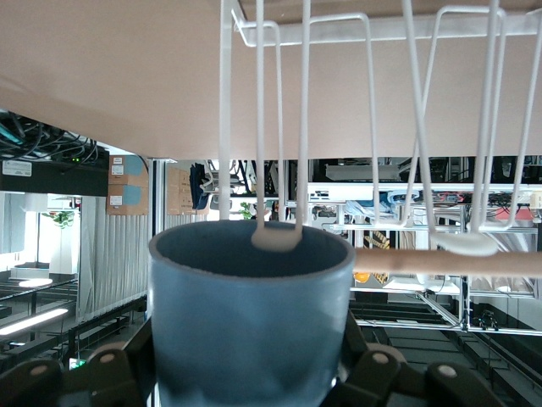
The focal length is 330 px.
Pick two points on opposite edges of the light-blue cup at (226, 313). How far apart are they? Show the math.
True size ≈ 6.4 cm
Edges: (152, 313), (346, 313)
Size in the image = 346 − 152 = 194 px
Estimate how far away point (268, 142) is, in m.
0.670
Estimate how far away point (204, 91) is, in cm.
39.4
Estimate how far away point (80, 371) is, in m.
0.107
